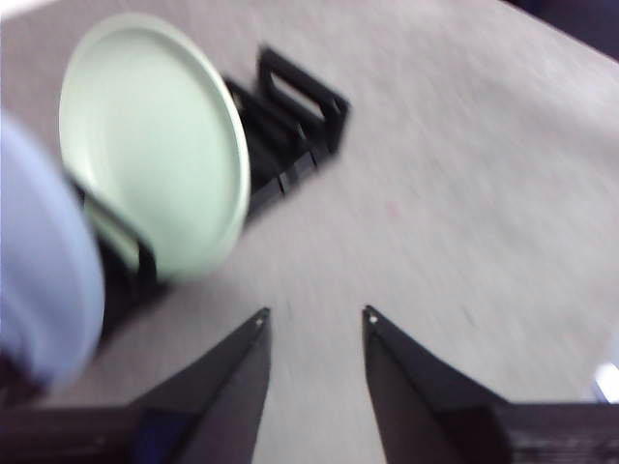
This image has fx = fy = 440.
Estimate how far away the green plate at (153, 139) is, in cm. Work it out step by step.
True span ≈ 18.8 cm
Edge pixels: (77, 46), (239, 231)
Apparent span = √((239 - 77)² + (231 - 46)²) = 246 px
Depth = focal length · true span / apparent span = 440 · 18.8 / 246 = 33.6 cm
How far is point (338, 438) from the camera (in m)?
0.34
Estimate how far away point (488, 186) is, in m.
0.49
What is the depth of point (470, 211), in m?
0.47
